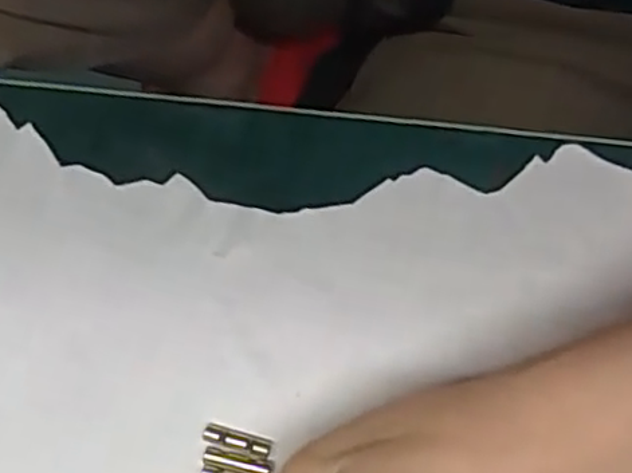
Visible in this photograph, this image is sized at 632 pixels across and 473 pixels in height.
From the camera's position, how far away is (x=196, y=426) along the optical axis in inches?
10.17

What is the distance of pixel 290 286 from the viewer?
10.33 inches

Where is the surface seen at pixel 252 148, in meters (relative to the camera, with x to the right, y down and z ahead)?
(-0.020, -0.028, 0.273)

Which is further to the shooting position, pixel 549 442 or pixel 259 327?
pixel 259 327

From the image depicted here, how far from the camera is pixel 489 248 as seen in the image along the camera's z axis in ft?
0.86

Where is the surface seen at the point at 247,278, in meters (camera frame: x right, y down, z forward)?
(-0.021, 0.013, 0.265)

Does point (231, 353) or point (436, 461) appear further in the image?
point (231, 353)

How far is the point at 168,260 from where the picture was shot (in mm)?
269

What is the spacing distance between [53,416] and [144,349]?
0.03 metres

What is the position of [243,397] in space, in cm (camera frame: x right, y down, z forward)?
(-2.1, 4.8, 25.8)

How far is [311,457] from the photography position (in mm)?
223

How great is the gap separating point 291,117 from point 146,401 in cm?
9.9

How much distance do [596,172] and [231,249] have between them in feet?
0.39

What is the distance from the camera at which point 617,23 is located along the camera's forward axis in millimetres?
496

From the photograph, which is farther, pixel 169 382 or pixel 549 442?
pixel 169 382

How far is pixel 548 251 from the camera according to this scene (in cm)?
26.0

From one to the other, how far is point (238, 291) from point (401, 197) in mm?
59

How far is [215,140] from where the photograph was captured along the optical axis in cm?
27.3

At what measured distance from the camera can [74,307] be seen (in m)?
0.27

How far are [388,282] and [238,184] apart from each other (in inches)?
2.25

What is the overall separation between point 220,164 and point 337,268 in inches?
1.99
